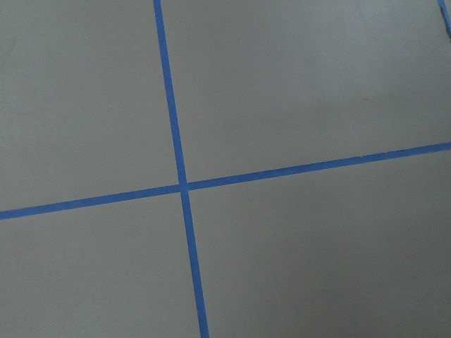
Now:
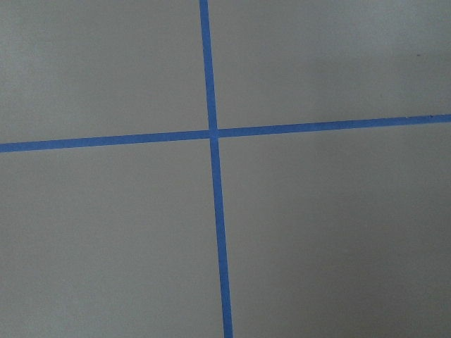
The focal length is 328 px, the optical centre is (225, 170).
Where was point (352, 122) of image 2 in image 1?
[311, 166]
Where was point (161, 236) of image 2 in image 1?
[141, 289]
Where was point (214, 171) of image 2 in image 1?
[187, 222]
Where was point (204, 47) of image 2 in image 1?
[169, 109]
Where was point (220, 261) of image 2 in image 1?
[198, 309]
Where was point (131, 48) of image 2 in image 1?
[102, 115]
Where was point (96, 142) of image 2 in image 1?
[74, 205]
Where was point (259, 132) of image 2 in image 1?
[226, 182]
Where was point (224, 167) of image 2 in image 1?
[196, 217]
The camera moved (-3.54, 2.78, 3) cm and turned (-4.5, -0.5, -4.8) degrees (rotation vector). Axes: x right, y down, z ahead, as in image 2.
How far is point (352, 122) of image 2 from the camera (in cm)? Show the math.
Same point in image 1: (311, 166)
Lens distortion: small
Without the rotation = (311, 166) rotated by (4.5, 0.5, 4.8) degrees = (315, 148)
Shift in x = 315 - 352 = -37 px
Pixels from centre = 315 - 225 = 90 px
Depth = (focal length * move right - pixels from centre * move ahead) / shift = (328 * (-3.54) - 90 * 3) / (-37) = (-1161.12 - 270) / (-37) = -1431.12 / (-37) = 38.7 cm
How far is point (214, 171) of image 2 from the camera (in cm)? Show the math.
Same point in image 1: (187, 222)
Lens distortion: small
Without the rotation = (187, 222) rotated by (4.5, 0.5, 4.8) degrees = (187, 193)
Shift in x = 187 - 214 = -27 px
Pixels from centre = 187 - 225 = -38 px
Depth = (focal length * move right - pixels from centre * move ahead) / shift = (328 * (-3.54) - (-38) * 3) / (-27) = (-1161.12 - (-114)) / (-27) = -1047.12 / (-27) = 38.8 cm
